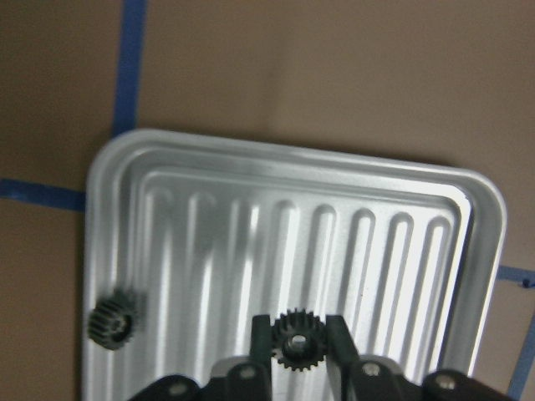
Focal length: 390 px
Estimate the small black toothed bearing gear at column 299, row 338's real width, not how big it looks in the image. My estimate is 19 mm.
